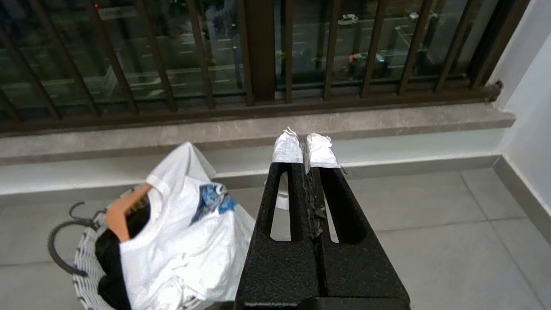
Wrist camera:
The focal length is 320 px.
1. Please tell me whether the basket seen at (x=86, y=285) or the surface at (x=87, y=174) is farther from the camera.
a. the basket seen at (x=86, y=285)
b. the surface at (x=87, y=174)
b
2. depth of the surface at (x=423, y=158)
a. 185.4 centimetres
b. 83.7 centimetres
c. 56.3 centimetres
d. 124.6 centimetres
d
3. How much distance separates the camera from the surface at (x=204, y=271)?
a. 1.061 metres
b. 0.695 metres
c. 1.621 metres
b
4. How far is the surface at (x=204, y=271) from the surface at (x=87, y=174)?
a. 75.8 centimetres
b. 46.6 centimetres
a
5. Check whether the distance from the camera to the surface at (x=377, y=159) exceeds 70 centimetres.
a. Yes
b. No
a
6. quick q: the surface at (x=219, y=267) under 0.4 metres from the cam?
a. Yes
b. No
b
